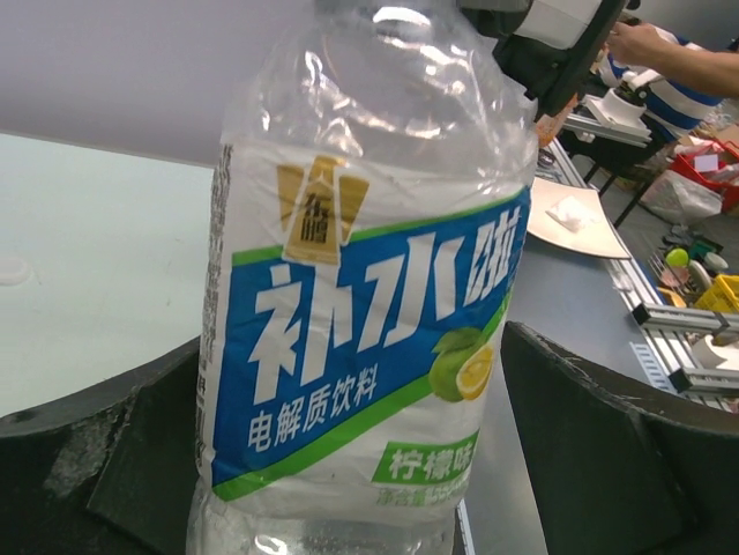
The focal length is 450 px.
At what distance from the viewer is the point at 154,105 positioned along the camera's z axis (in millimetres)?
690

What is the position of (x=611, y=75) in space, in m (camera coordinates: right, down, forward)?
(0.694, -0.599, 1.304)

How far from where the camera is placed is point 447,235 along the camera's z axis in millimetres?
81

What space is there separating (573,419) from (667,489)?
32mm

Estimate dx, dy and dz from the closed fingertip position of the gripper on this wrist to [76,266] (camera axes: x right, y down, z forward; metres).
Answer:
(-0.344, -0.035, 0.372)

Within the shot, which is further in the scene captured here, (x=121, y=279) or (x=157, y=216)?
(x=157, y=216)

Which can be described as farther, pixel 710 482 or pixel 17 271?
pixel 17 271

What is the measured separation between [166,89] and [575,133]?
1114 mm

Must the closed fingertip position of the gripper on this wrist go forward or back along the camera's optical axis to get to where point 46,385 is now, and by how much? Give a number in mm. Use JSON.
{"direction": "forward", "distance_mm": 278}

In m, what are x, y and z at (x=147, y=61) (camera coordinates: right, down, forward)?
(-0.326, -0.315, 0.643)

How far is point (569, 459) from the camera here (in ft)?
0.333

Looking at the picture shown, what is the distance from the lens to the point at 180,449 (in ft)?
0.361

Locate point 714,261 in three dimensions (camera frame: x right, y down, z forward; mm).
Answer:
(1845, -104, 2419)

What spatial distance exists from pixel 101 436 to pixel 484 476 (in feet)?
1.583

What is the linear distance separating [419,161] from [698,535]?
0.236ft

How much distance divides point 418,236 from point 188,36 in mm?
691

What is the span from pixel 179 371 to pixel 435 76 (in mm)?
88

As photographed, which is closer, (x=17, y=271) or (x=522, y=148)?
(x=522, y=148)

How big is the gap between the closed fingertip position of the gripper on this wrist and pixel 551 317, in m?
0.606

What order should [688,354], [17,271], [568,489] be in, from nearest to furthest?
1. [568,489]
2. [17,271]
3. [688,354]

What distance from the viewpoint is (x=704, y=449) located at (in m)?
0.060

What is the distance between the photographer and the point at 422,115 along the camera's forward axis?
8.0 cm

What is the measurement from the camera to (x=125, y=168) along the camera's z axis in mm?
652

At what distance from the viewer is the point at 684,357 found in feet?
2.354

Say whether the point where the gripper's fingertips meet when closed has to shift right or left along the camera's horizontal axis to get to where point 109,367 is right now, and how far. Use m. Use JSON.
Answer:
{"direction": "left", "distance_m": 0.267}

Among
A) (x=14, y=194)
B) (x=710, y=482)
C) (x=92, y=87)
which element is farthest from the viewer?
(x=92, y=87)

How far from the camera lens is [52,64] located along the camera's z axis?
2.078ft
